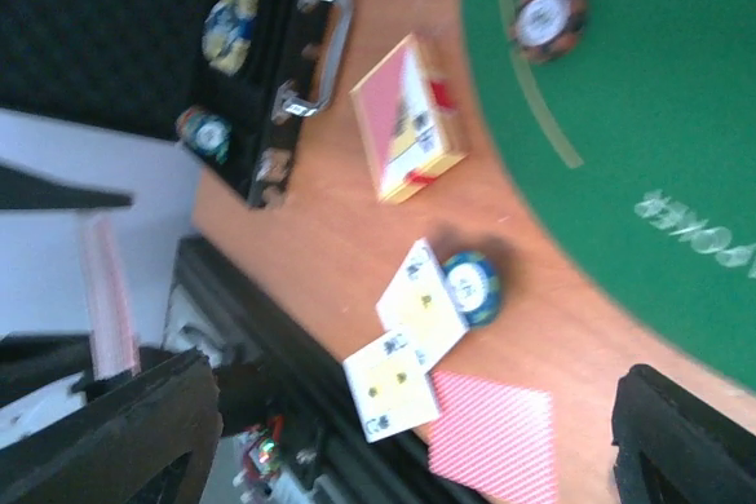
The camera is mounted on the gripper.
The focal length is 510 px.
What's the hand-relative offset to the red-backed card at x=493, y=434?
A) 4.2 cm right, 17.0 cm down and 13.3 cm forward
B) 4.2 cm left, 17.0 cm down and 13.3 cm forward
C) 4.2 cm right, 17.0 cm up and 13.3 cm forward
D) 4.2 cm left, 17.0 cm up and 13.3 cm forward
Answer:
A
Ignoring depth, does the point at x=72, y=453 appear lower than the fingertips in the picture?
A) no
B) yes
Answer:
B
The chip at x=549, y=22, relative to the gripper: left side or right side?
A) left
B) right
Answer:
B
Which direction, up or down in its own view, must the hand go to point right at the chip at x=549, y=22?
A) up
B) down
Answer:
A
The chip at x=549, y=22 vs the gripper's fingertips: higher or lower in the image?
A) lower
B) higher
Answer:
B
